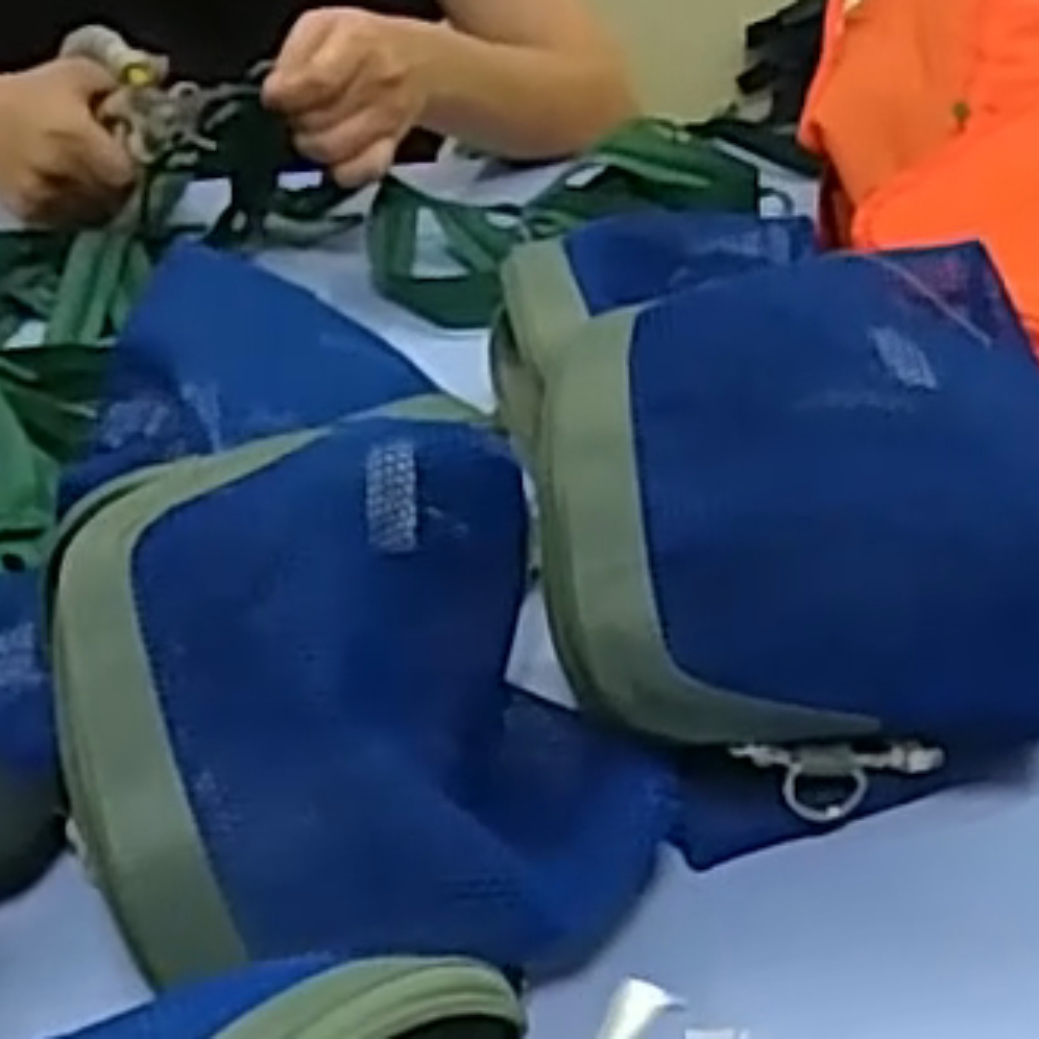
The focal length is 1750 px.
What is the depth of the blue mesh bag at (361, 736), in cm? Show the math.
Edges: (60, 766), (669, 769)
Physical span ≈ 18.6 cm
Span in pixels = √((669 − 60)² + (769 − 766)²) = 609 px
Distance = focal length × physical span ÷ span in pixels = 1750 × 18.6 ÷ 609 = 53.4 cm
